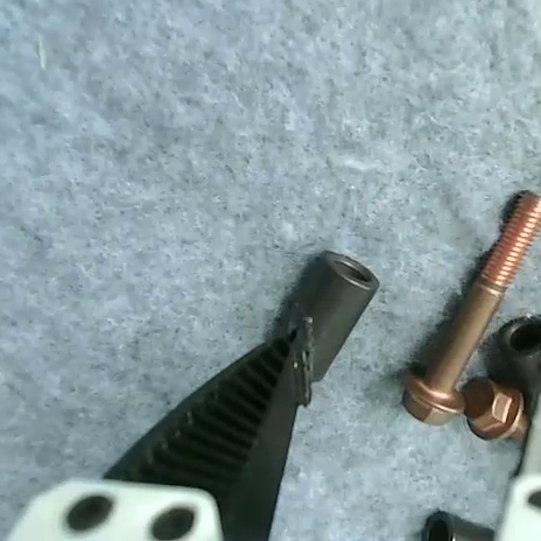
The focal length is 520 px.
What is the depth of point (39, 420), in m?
0.16
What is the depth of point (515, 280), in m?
0.16
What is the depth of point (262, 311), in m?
0.15
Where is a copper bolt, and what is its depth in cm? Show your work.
Pixel: (434, 400)
Edges: (423, 421), (521, 194)
Span in pixels = sqrt((521 - 423)^2 + (421 - 194)^2) = 247 px
Physical span: about 7.5 cm
Distance from the camera = focal length * physical span / span in pixels = 520 * 7.5 / 247 = 15.8 cm
